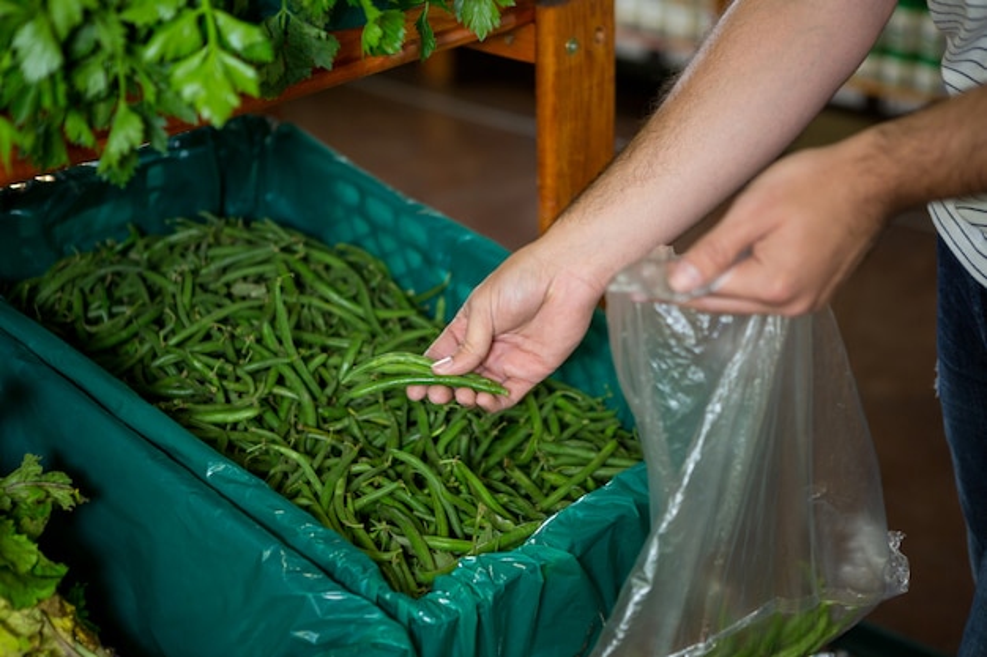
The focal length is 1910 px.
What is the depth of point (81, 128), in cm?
148.8
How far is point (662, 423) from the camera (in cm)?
171.5
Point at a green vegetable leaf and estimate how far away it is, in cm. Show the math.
Location: (205, 87)
Edges: (185, 59), (229, 117)
Size in the image = sqrt((229 - 185)^2 + (117 - 59)^2) = 73 px
Physical size ≈ 5.5 cm
Distance from the camera = focal length * physical size / size in the image = 1910 * 5.5 / 73 = 143.9 cm
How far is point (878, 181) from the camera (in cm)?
147.2
